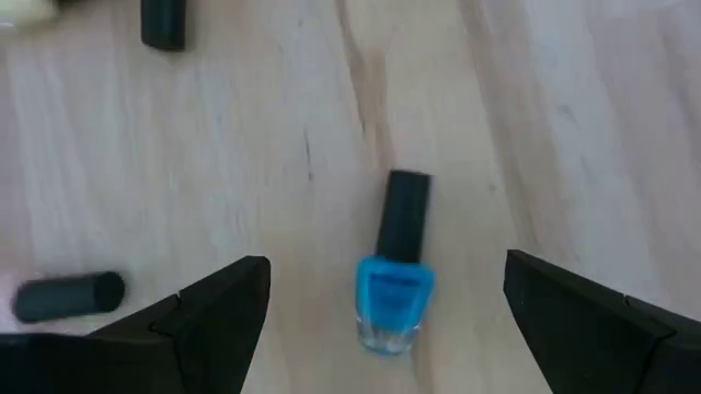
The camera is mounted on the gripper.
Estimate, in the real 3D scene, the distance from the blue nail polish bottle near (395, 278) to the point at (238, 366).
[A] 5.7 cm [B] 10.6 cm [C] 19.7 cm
[A]
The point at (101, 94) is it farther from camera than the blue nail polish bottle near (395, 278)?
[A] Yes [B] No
[A]
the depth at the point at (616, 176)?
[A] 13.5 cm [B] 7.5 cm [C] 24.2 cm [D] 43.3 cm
[A]
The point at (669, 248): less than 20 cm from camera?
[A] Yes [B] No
[A]
